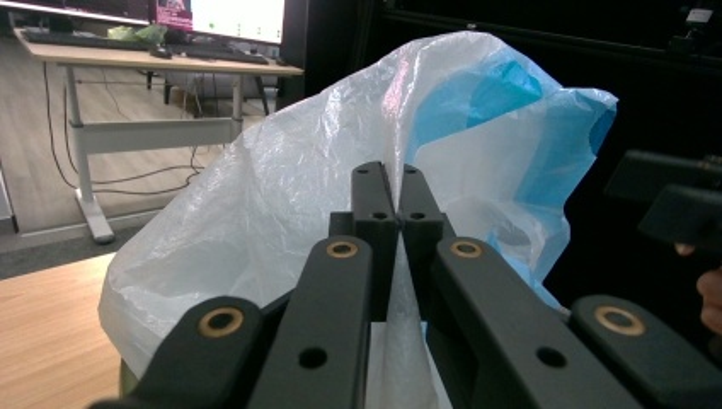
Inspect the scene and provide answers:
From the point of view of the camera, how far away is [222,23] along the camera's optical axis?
5.756 feet

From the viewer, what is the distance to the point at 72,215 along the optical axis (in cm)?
162.5

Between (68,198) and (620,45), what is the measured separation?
88.52 inches

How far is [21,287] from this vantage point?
0.424 m

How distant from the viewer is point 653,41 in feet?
3.158

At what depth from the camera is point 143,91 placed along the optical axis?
379.8 centimetres

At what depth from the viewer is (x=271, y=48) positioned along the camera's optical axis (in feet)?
6.385

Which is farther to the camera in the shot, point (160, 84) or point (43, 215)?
point (160, 84)

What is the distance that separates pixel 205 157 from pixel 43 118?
4.017 ft

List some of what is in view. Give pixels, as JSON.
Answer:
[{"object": "thin white-and-blue plastic bag", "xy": [281, 195]}]

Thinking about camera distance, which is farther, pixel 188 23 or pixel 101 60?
pixel 188 23

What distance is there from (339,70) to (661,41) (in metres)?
1.188

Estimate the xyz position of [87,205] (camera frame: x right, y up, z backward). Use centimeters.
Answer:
(-123.5, -0.4, -165.8)

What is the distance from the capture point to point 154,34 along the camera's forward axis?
5.137 ft

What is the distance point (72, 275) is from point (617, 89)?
4.147 feet

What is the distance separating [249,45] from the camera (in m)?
1.888

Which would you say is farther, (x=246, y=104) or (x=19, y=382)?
(x=246, y=104)

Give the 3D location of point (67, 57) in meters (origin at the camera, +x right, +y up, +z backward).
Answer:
(-0.941, 0.472, -1.175)
